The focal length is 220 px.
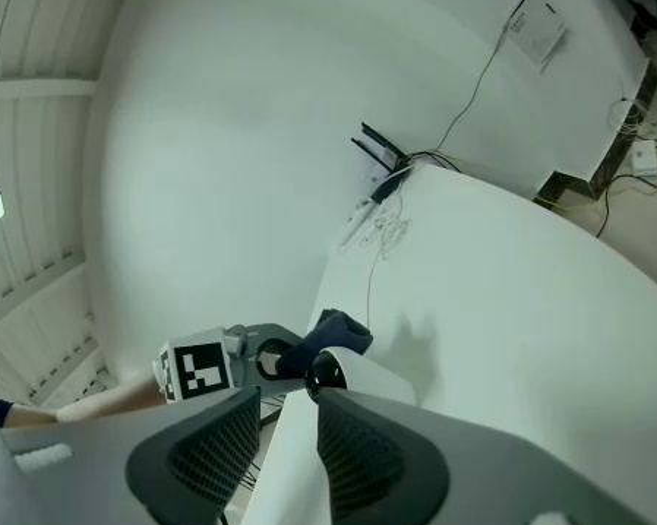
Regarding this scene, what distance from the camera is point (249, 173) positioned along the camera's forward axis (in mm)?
1012

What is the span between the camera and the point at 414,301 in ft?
1.049

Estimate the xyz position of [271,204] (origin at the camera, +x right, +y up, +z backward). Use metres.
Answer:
(-0.280, 0.298, -1.071)

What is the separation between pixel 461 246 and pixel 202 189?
1210 millimetres

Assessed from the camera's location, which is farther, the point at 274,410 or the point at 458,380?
the point at 274,410

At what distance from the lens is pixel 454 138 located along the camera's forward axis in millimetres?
799

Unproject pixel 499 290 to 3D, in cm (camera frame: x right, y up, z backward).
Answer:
(17.6, -2.4, -20.2)

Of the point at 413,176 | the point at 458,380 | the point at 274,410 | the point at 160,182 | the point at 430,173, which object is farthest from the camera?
the point at 274,410

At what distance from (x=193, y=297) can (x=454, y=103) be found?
184.3 centimetres

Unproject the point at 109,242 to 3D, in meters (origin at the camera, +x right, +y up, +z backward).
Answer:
(-1.749, 0.215, -1.274)

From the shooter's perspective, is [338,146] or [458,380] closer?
[458,380]

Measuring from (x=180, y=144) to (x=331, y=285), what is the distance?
1083mm

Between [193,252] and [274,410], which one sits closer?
[193,252]

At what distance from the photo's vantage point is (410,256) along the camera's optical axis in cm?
41.5

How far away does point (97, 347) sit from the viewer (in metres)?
2.050

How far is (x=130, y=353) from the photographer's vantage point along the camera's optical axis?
195.6 cm

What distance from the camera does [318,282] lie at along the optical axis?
1.240m

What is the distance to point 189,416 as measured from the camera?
5.8cm

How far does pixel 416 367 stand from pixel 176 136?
139.5 centimetres

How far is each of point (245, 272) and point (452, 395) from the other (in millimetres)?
1253

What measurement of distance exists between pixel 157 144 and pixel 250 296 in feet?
3.546

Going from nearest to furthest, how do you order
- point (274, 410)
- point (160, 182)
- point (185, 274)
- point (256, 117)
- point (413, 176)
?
point (413, 176), point (256, 117), point (160, 182), point (185, 274), point (274, 410)

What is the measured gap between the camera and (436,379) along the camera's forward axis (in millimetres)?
201
